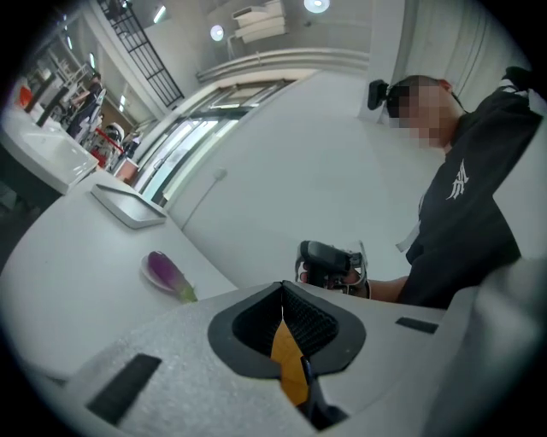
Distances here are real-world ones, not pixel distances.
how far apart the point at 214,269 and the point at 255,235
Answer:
324 mm
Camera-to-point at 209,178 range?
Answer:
Its depth is about 1010 mm.
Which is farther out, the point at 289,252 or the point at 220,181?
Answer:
The point at 220,181, by depth.
